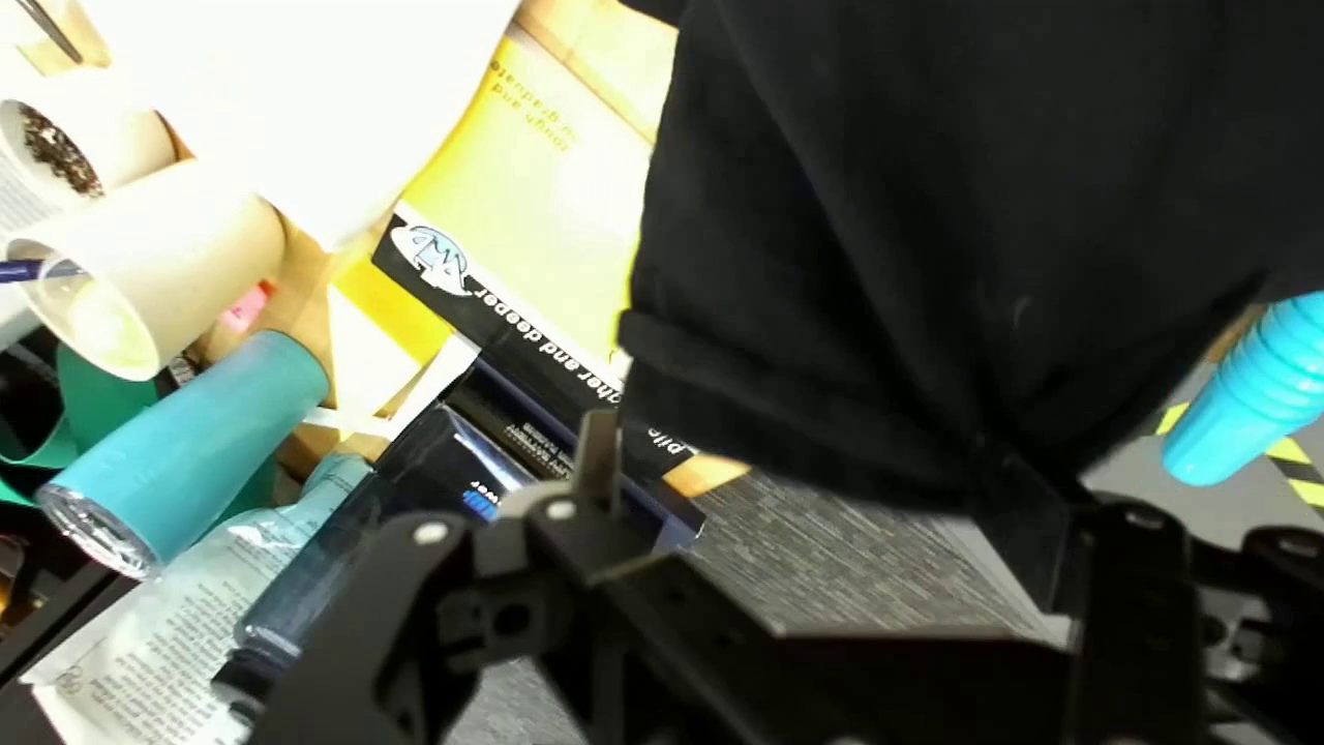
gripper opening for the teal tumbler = 83 mm.
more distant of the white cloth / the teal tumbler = The teal tumbler.
